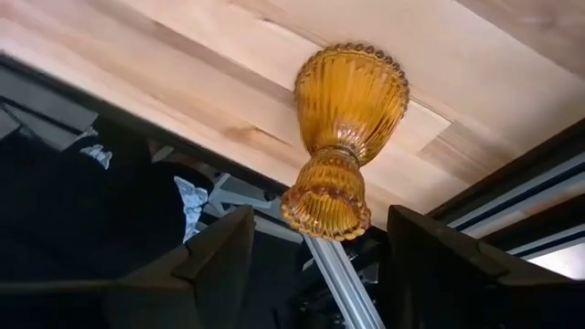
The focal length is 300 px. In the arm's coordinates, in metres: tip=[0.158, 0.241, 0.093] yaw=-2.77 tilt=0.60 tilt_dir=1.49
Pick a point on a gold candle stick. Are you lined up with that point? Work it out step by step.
Gold candle stick: at (352, 83)
Spot straight below the gripper: (362, 90)
Gap right in the picture ≈ -0.006 m
Gap up in the picture ≈ 0.000 m
Picture right, in the arm's axes = (cos(yaw), sin(yaw)) = (cos(-2.77), sin(-2.77)) = (-0.932, -0.363)
Picture up, in the arm's axes = (-sin(yaw), cos(yaw)) = (0.363, -0.932)
Move = gap right × picture right + gap up × picture up = -0.006 × (-0.932, -0.363) + 0.000 × (0.363, -0.932) = (0.006, 0.002) m
New position = tip + move = (0.158, 0.241) + (0.006, 0.002) = (0.164, 0.243) m
Distance to move = √(0.006² + 0.002²) = 0.006 m
Lined up (within 0.02 m)? 0.006 < 0.02, so yes
